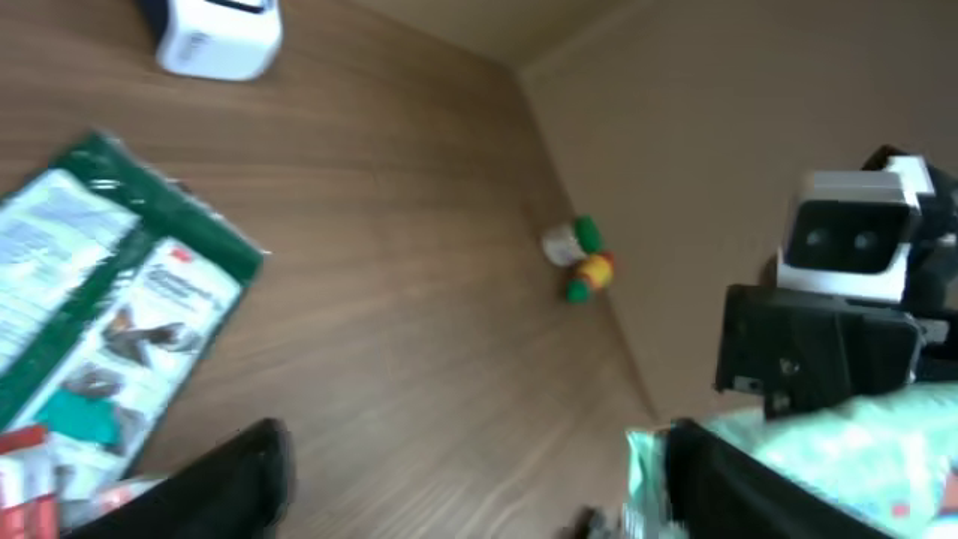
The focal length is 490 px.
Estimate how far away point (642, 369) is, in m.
0.967
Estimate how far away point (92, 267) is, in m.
0.285
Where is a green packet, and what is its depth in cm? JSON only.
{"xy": [130, 267], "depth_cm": 30.2}
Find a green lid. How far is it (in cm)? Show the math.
Location: (587, 231)
Endpoints: (579, 217), (596, 252)
Apparent size = sqrt((596 - 579)^2 + (252 - 217)^2) = 39 px
Actual size ≈ 6.4 cm
Depth = focal length * actual size / apparent size = 490 * 6.4 / 39 = 80.4 cm
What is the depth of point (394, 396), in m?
0.451
